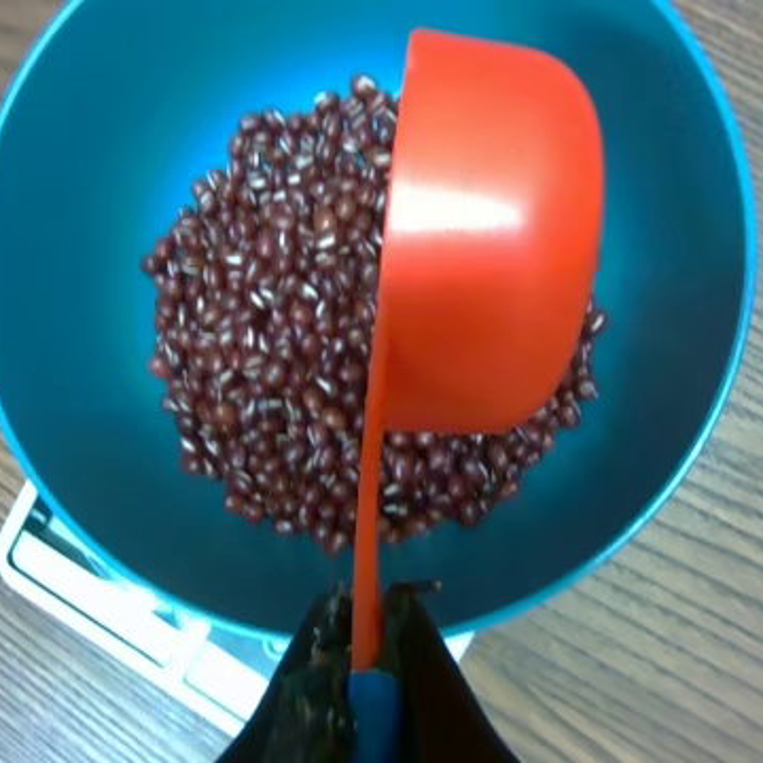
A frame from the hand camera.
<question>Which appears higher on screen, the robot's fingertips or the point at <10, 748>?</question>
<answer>the robot's fingertips</answer>
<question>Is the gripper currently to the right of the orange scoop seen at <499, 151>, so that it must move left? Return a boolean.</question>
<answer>false</answer>
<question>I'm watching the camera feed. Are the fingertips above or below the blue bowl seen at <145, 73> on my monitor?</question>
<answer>below</answer>
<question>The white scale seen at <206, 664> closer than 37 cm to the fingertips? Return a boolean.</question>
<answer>true</answer>
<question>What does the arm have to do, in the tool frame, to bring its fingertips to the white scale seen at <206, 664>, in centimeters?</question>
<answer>6.0 cm left, 10.8 cm down, 9.4 cm forward</answer>
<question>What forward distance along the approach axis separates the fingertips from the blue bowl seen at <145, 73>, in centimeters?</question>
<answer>11.9 cm</answer>
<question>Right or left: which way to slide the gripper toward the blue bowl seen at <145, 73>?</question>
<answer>left</answer>
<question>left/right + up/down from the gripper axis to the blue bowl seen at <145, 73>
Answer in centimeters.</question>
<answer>6.2 cm left, 6.9 cm up</answer>
